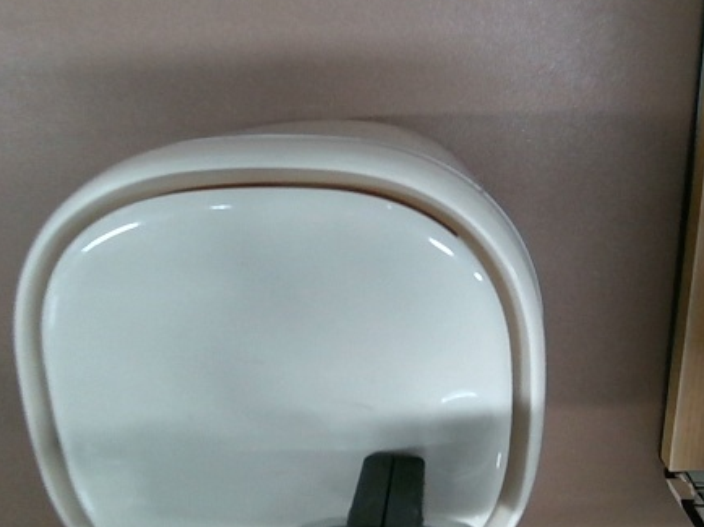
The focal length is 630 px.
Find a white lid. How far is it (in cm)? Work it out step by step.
Location: (260, 310)
Edge pixels: (17, 367), (540, 327)
Size in pixels = √((540 - 17)² + (367 - 327)²) = 525 px
Actual size ≈ 13.0 cm
Depth = focal length × actual size / size in pixels = 630 × 13.0 / 525 = 15.6 cm
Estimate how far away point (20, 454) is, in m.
0.315
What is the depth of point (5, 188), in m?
0.277
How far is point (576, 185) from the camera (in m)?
0.281
